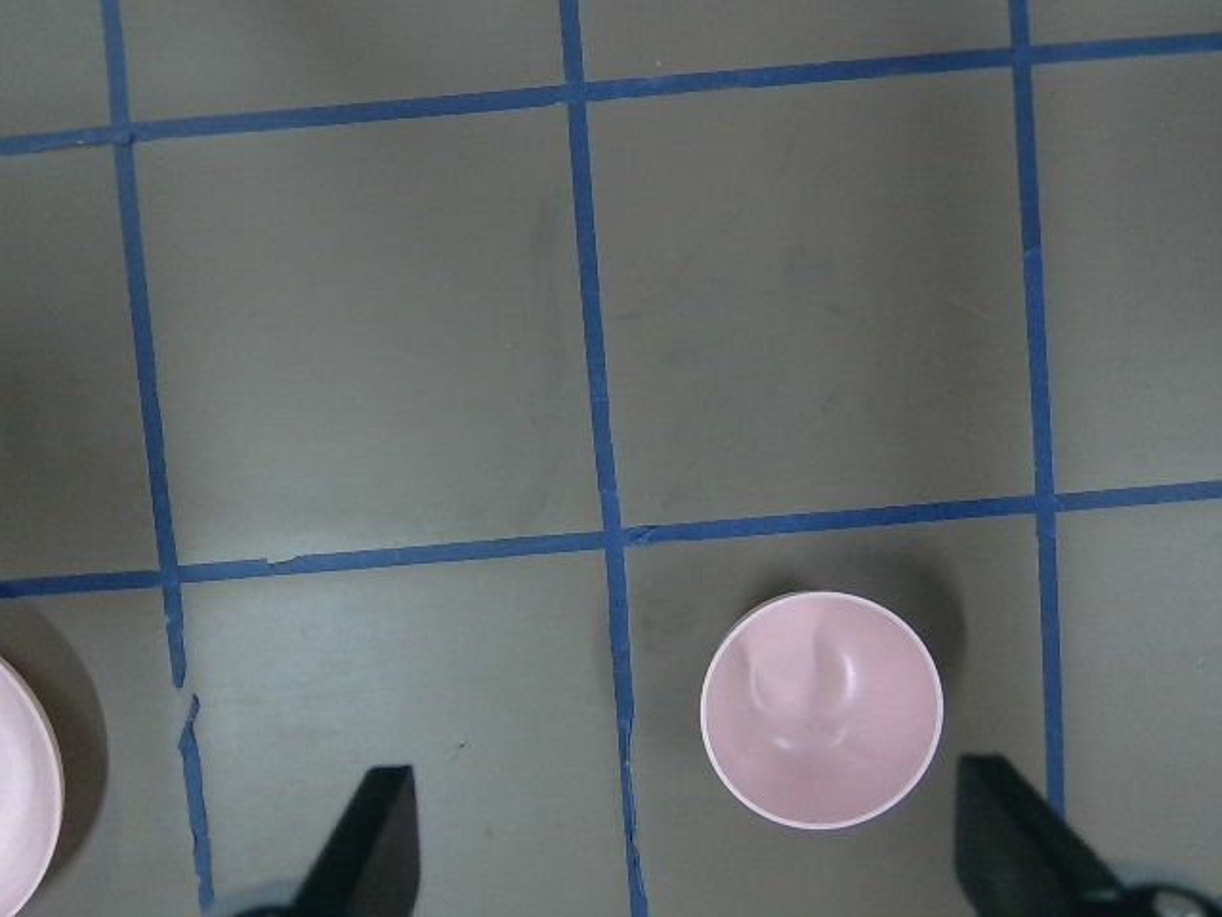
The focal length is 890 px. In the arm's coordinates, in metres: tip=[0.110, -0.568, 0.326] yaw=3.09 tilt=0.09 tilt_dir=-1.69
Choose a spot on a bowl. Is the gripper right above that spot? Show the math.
Bowl: pixel (821, 698)
Spot straight below the gripper: (639, 561)
Offset right in the picture: about 0.097 m
Offset up in the picture: about -0.077 m
Picture right, in the arm's axes = (cos(yaw), sin(yaw)) = (cos(3.09), sin(3.09)) = (-0.999, 0.052)
Picture up, in the arm's axes = (-sin(yaw), cos(yaw)) = (-0.052, -0.999)
Move = offset right * picture right + offset up * picture up = 0.097 * (-0.999, 0.052) + (-0.077) * (-0.052, -0.999) = (-0.093, 0.082) m
Target = tip + move = (0.110, -0.568) + (-0.093, 0.082) = (0.017, -0.486) m
Distance to move = sqrt((-0.093)^2 + 0.082^2) = 0.124 m
Lined up (within 0.02 m)? 0.124 >= 0.02, so no
